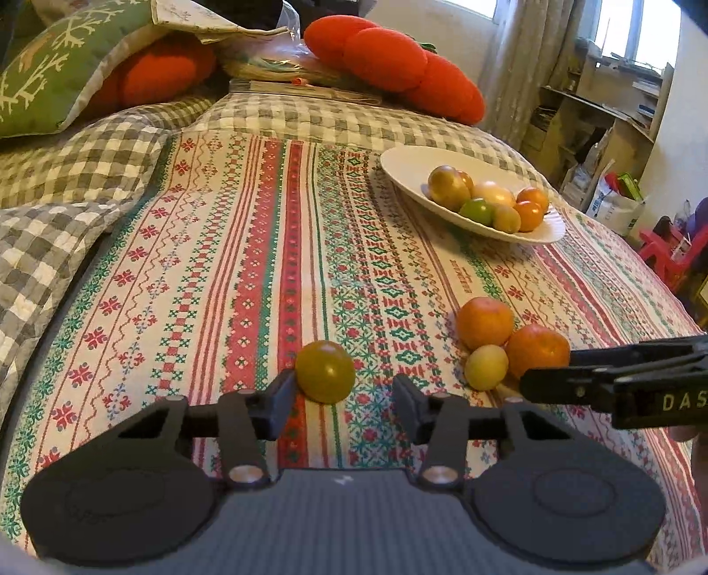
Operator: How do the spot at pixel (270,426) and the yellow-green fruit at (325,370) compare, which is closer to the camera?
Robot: spot at pixel (270,426)
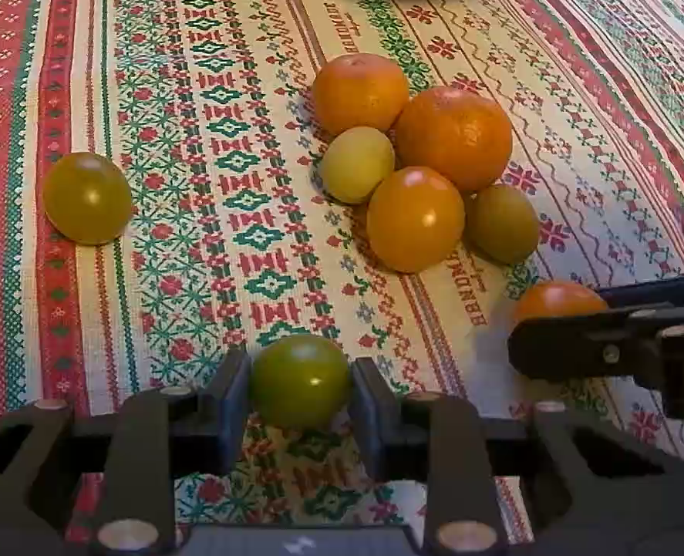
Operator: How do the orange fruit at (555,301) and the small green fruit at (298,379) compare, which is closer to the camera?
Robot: small green fruit
